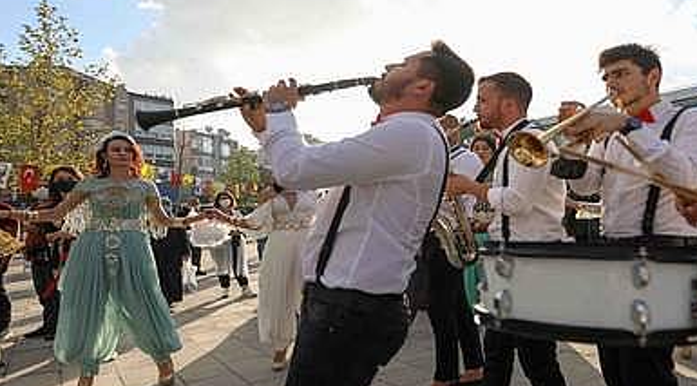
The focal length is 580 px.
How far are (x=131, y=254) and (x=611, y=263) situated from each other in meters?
4.68

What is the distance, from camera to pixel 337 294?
2.22m

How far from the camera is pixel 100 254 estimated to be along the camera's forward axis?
5519 mm

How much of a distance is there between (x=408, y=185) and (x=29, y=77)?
2683 centimetres

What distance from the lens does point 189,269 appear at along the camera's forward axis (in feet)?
41.0

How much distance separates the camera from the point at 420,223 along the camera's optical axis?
2405mm

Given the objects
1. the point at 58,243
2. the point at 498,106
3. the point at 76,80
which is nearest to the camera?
the point at 498,106

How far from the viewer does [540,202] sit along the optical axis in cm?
318

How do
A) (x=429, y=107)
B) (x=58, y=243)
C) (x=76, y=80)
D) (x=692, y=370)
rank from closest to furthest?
(x=429, y=107)
(x=692, y=370)
(x=58, y=243)
(x=76, y=80)

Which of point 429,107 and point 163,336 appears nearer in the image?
point 429,107

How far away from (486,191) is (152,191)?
3.61 metres

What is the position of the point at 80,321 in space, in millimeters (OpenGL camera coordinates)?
(-2227, -1088, -5368)

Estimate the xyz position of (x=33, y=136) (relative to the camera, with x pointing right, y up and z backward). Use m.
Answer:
(-12.33, 2.27, -25.36)

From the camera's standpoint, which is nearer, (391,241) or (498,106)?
(391,241)

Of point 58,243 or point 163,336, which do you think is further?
point 58,243

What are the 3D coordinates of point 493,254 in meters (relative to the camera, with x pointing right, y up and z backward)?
(0.58, -0.24, -2.23)

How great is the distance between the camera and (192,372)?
600 centimetres

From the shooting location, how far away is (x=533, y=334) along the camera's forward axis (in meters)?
2.01

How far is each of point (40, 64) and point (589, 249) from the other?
27306 millimetres

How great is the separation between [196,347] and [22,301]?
5745mm

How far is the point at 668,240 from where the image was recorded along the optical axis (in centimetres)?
256

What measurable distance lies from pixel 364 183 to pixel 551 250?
752 millimetres

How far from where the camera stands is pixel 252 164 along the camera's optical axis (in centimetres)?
7040
